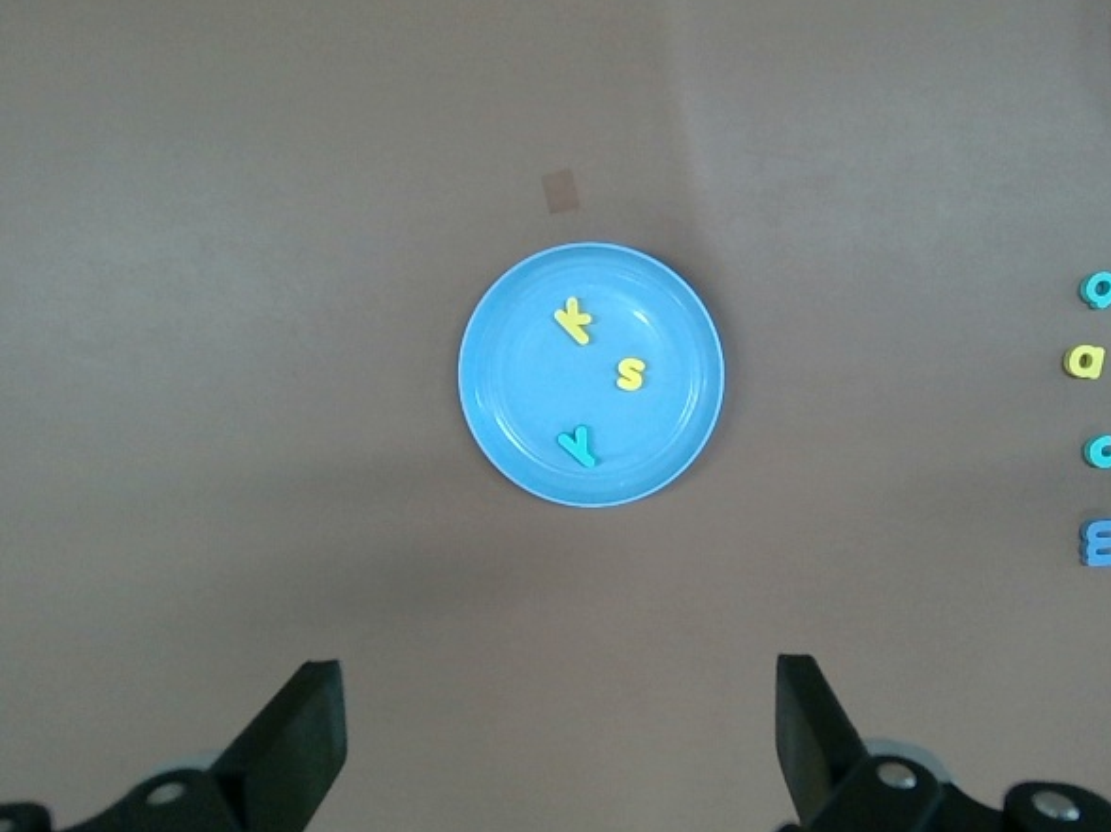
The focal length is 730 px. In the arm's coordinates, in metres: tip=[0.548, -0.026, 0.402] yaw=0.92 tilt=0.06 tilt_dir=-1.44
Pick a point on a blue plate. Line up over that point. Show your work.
Blue plate: pixel (593, 414)
Going straight down, the gripper lands at: (618, 409)
Error right in the image ≈ -0.019 m
Error up in the image ≈ -0.005 m
Image right, in the arm's axes = (cos(yaw), sin(yaw)) = (cos(0.92), sin(0.92)) = (0.606, 0.796)
Image up, in the arm's axes = (-sin(yaw), cos(yaw)) = (-0.796, 0.606)
Move = error right × image right + error up × image up = -0.019 × (0.606, 0.796) + (-0.005) × (-0.796, 0.606) = (-0.008, -0.018) m
New position = tip + move = (0.548, -0.026) + (-0.008, -0.018) = (0.540, -0.044) m
Length of the move = √((-0.008)² + (-0.018)²) = 0.01970 m
Lined up before the move (within 0.02 m)? 0.01970 < 0.02, so yes
